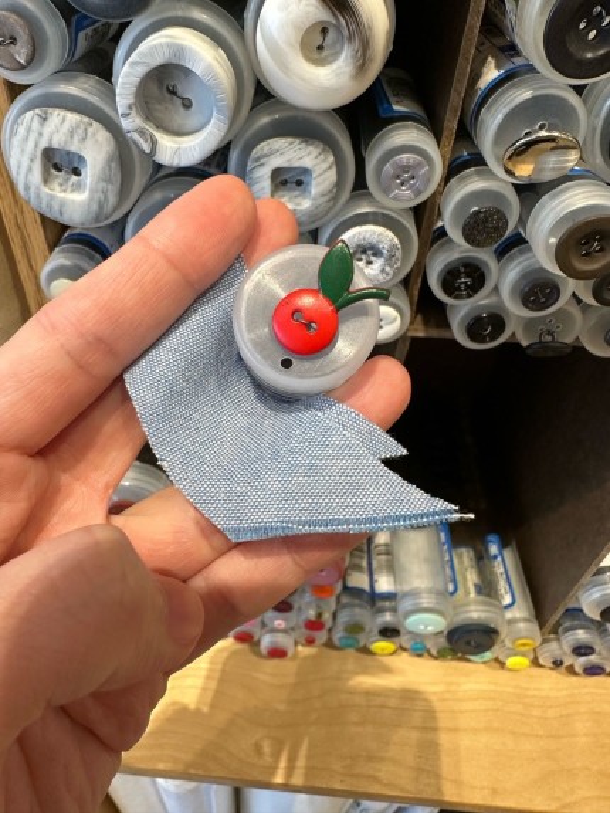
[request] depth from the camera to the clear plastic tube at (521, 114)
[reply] The depth is 10.5 inches.
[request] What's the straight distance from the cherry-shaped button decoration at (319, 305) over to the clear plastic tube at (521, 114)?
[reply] The distance is about 2.6 inches.
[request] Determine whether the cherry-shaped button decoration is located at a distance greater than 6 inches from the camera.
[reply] Yes.
